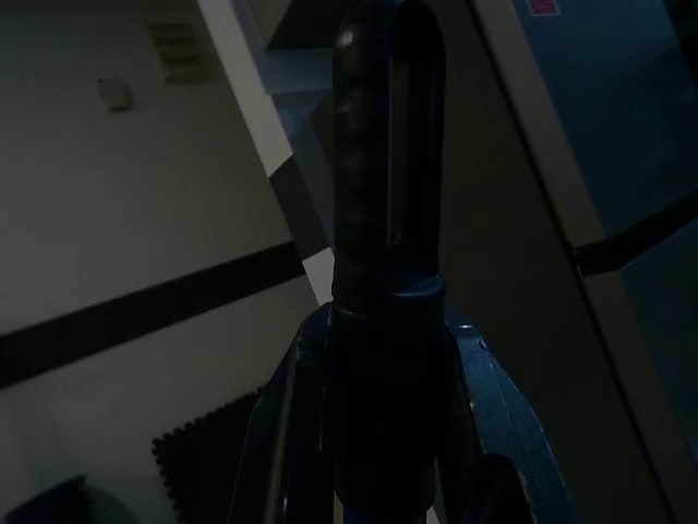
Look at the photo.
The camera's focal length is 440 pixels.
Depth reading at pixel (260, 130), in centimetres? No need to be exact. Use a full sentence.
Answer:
Looking through the camera, pixel (260, 130) is about 94 cm away.
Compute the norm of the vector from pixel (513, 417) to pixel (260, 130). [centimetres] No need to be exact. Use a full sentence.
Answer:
A straight line from pixel (513, 417) to pixel (260, 130) would be 95 cm long.
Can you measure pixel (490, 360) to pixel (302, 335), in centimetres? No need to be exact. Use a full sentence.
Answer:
Between pixel (490, 360) and pixel (302, 335), the distance is 3 cm.
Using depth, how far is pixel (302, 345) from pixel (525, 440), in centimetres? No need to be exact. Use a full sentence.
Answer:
The actual distance between pixel (302, 345) and pixel (525, 440) is close to 4 cm.
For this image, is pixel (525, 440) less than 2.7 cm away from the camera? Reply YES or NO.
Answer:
NO
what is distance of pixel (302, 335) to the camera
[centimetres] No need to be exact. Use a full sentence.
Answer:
Pixel (302, 335) lies at roughly 7 cm from the camera.
